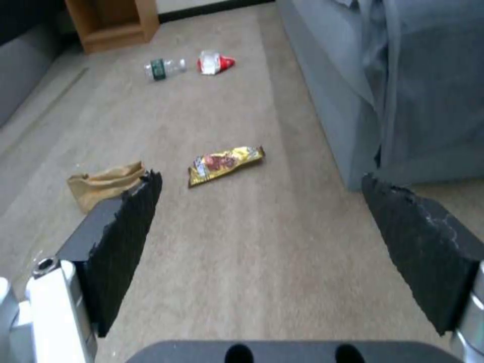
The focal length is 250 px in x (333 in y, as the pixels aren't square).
Measured across, the gold-brown snack wrapper comes to 61 mm.
Tip to tip, the red-white snack bag near column 210, row 62 measures about 162 mm.
Of the two, the brown paper bag near column 110, row 183 and the red-white snack bag near column 210, row 62, the one nearest the camera is the brown paper bag.
